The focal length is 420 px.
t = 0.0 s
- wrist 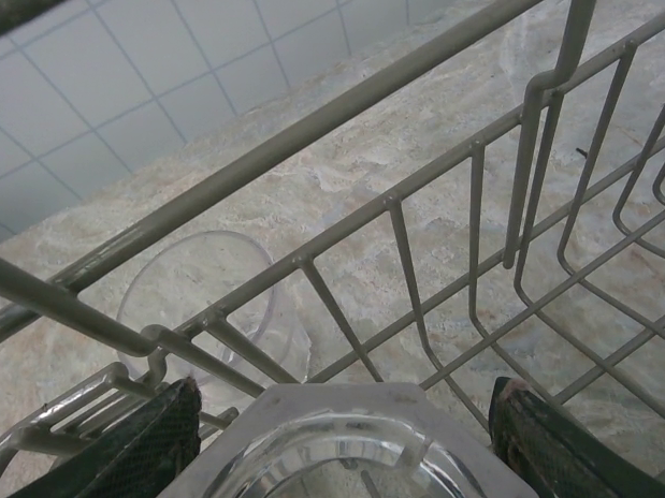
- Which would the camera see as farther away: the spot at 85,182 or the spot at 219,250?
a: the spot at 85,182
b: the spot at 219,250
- a: the spot at 85,182
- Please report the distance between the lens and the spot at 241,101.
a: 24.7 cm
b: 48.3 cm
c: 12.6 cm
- b: 48.3 cm
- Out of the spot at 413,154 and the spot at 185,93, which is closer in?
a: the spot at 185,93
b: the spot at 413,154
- b: the spot at 413,154
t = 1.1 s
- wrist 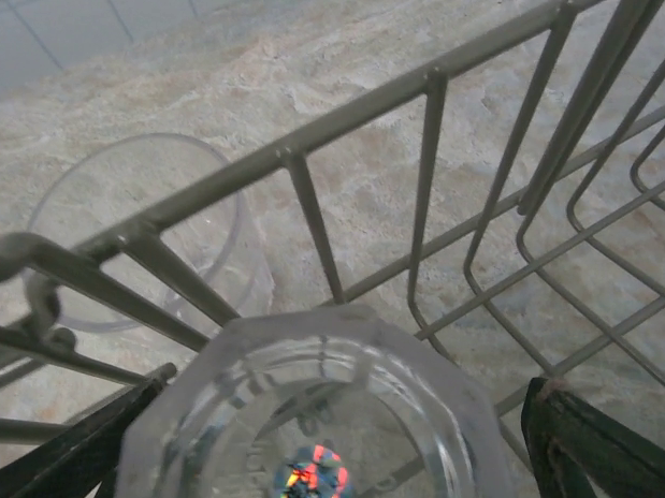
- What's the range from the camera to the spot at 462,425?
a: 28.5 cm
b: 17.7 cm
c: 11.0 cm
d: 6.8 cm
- d: 6.8 cm
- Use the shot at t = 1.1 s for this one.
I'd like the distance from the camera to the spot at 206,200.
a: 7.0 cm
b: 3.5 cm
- a: 7.0 cm
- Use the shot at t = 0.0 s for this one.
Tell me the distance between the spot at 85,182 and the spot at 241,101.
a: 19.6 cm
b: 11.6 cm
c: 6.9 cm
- a: 19.6 cm
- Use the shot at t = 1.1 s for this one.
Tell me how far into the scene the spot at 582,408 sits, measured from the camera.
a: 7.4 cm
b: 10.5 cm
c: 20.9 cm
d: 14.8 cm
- a: 7.4 cm
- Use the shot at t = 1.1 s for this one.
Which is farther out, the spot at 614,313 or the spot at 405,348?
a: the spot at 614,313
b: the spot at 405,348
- a: the spot at 614,313
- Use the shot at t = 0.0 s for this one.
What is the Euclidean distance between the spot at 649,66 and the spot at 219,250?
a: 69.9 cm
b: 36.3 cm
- b: 36.3 cm
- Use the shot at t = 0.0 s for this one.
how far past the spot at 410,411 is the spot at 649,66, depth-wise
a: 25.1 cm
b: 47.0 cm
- a: 25.1 cm
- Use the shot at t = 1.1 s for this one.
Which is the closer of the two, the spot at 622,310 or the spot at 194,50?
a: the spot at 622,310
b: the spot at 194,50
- a: the spot at 622,310
